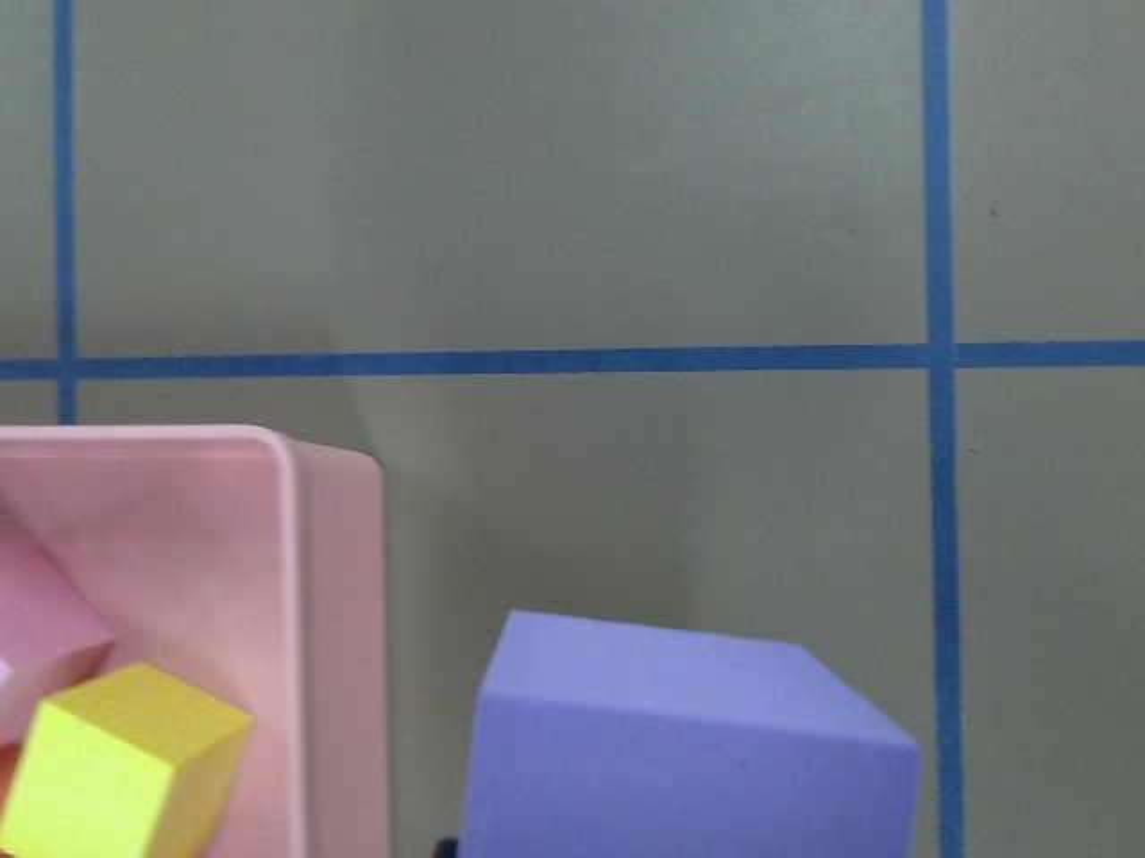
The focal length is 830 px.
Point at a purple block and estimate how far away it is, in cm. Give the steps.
Pixel: (630, 740)
Endpoints: (474, 732), (917, 781)
Apparent span = √((917 - 474)² + (781 - 732)²) = 446 px
Actual span ≈ 7.0 cm
Depth = focal length × actual span / apparent span = 830 × 7.0 / 446 = 13.0 cm
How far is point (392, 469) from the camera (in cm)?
38.9
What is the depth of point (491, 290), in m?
0.384
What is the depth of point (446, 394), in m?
0.387
